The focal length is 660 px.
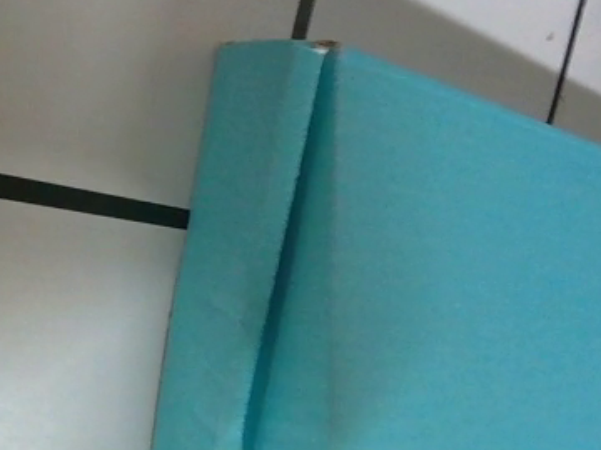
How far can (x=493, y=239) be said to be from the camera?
13.8cm

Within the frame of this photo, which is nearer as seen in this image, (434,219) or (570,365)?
(434,219)

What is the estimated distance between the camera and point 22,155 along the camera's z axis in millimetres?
110

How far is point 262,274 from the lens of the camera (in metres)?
0.115

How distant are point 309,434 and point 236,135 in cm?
5.4

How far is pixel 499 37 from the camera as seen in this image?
18.0 cm

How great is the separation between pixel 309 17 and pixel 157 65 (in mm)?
36

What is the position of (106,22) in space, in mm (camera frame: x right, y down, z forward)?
(-32, -34, 114)

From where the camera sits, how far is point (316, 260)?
0.369 feet

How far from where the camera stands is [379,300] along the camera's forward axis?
0.117 metres

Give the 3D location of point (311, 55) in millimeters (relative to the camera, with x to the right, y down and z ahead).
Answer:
(2, -28, 112)

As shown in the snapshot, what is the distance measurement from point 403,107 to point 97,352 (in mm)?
73

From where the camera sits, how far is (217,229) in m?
0.123

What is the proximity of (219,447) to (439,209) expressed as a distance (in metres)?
0.061

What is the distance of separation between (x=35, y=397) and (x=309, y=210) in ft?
0.195

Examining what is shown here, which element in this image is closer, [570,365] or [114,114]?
[114,114]

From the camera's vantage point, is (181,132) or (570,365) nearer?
(181,132)

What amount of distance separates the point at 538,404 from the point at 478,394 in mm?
23

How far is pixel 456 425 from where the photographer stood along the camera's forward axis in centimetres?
12.9

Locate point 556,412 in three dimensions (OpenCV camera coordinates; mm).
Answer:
(61, 45, 152)

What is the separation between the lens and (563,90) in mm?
204
